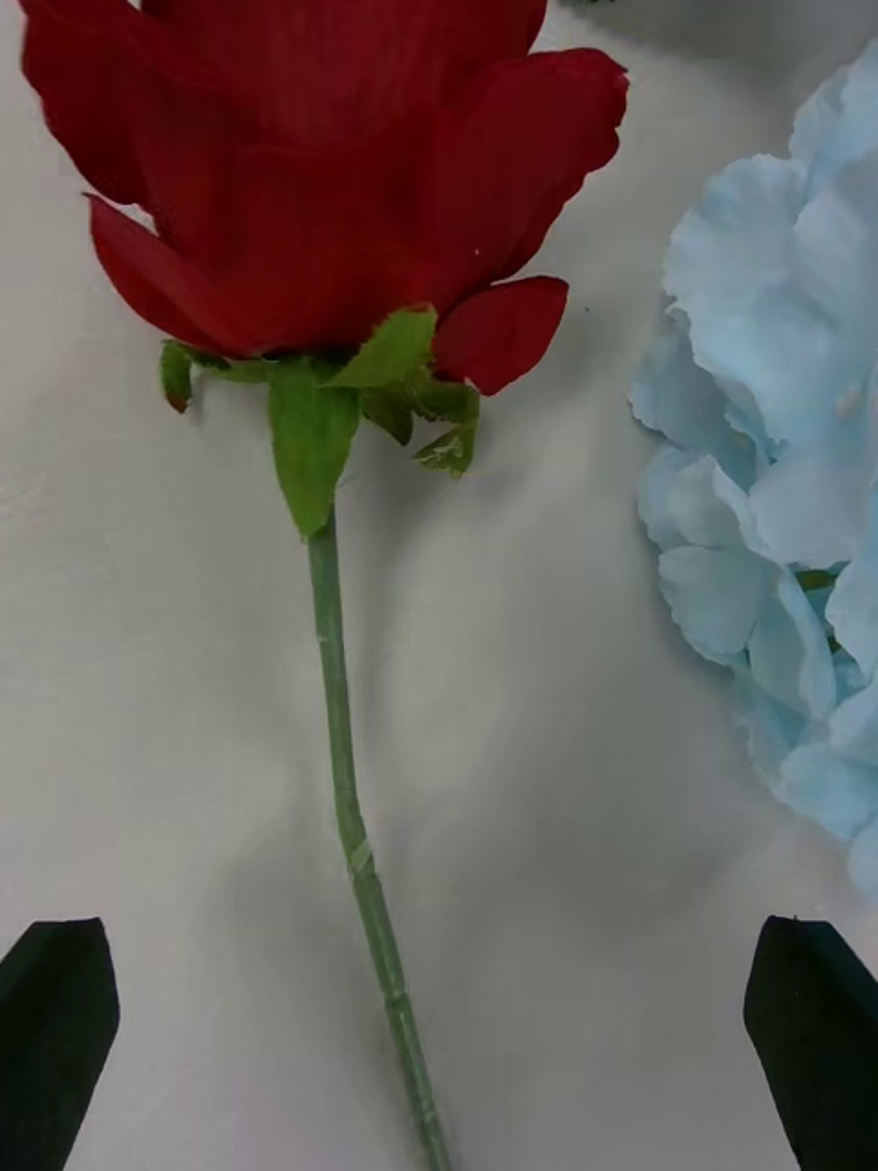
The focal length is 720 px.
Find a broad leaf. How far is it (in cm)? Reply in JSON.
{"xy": [311, 436], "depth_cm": 12.1}
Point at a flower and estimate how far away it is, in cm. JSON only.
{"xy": [302, 176], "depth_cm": 8.8}
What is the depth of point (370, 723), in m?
0.16
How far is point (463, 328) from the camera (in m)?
0.11
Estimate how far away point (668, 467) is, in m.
0.17
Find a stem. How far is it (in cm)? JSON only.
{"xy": [324, 551], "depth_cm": 15.3}
